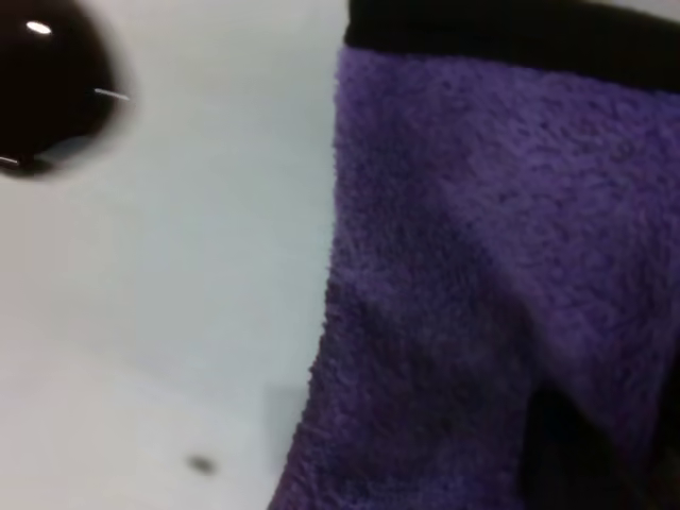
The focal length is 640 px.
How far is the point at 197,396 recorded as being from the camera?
0.137m

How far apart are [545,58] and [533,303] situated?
0.041 m

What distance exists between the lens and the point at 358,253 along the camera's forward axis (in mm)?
118

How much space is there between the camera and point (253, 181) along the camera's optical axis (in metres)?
0.125

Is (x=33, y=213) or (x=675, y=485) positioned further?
(x=33, y=213)

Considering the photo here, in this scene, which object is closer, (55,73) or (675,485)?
(675,485)

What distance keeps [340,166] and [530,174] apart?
1.32 inches

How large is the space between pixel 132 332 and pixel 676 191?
0.347ft

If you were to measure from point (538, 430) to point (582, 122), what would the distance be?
0.052 meters

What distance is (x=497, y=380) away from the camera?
11.7 cm

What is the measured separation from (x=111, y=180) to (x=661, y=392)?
0.358 ft

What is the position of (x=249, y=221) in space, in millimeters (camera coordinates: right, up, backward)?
(-17, 8, -127)

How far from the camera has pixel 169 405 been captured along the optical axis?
138 millimetres

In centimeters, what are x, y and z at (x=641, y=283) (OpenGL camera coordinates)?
(5.1, -0.4, -10.9)

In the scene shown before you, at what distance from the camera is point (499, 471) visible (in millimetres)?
121

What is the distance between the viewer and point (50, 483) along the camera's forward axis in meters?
0.146

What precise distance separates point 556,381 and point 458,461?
0.024m

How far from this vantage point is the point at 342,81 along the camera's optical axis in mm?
117

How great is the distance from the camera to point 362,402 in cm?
12.1

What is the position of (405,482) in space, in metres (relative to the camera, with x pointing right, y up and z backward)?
(0.014, -0.043, -0.125)
